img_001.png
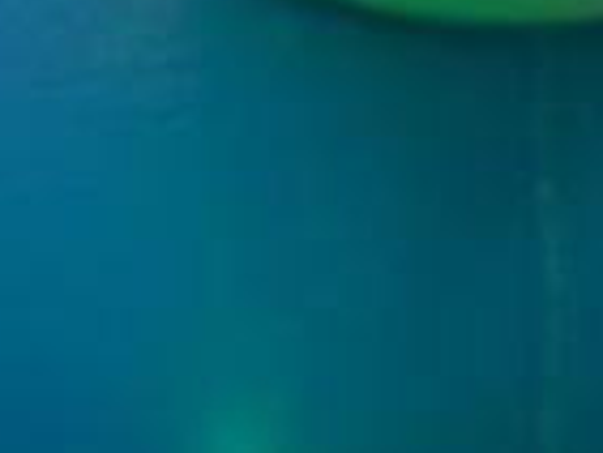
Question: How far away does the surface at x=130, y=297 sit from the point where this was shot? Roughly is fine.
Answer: 2 in

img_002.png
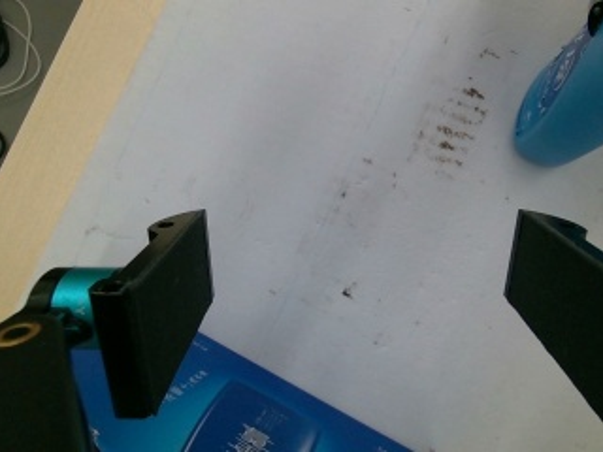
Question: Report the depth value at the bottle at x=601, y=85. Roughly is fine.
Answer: 7 in

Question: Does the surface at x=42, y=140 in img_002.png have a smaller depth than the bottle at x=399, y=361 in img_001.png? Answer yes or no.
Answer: no

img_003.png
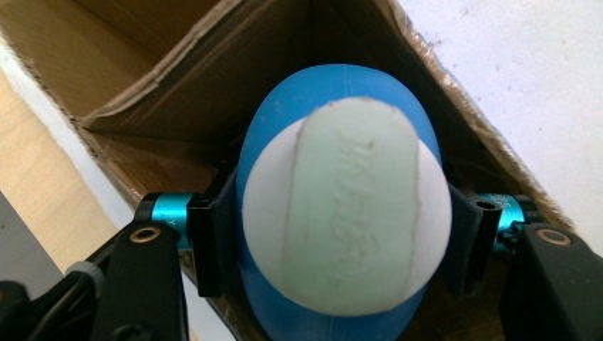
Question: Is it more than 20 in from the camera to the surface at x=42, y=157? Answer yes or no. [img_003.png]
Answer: no

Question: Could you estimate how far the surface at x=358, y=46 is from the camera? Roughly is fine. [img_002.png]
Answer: 13 in

